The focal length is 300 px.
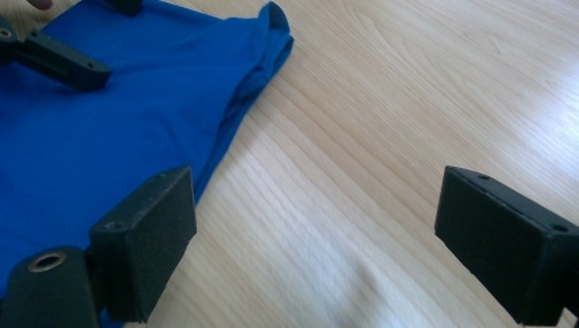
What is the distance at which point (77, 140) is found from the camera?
0.16m

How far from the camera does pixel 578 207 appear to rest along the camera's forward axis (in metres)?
0.16

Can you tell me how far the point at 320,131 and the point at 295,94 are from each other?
34 mm

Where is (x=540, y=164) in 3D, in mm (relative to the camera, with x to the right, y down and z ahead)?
(148, 1, 174)

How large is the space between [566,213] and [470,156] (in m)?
0.05

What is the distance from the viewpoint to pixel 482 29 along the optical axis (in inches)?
9.66

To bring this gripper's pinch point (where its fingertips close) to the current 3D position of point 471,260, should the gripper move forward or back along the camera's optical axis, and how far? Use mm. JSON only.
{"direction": "back", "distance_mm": 35}

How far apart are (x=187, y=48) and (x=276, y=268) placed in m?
0.16

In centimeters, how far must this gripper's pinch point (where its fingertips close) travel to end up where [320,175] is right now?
5.1

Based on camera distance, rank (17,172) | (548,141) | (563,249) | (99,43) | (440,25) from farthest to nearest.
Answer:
1. (440,25)
2. (99,43)
3. (548,141)
4. (17,172)
5. (563,249)

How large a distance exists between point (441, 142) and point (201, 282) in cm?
15.4

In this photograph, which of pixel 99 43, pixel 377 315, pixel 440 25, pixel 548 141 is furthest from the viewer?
pixel 440 25

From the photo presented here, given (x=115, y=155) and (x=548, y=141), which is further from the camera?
(x=548, y=141)

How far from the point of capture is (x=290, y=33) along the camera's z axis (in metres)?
0.23

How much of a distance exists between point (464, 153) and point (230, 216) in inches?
5.51

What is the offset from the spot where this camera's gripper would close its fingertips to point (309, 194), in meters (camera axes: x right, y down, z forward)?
(0.002, 0.010, 0.044)

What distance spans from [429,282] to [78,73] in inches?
8.43

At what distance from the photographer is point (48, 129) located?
6.41 inches

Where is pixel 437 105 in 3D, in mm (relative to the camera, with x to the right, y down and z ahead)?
(98, -38, 195)

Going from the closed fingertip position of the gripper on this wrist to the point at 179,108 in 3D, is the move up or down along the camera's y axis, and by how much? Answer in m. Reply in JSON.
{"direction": "up", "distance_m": 0.038}

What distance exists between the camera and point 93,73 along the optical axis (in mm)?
168

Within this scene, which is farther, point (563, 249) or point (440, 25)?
point (440, 25)

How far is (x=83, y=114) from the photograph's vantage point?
16.9cm

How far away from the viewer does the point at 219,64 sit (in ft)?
0.63

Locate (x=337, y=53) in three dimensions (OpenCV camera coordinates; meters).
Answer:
(0.036, -0.081, 0.219)

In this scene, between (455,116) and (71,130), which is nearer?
(71,130)

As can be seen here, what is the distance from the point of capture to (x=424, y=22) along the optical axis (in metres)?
0.25
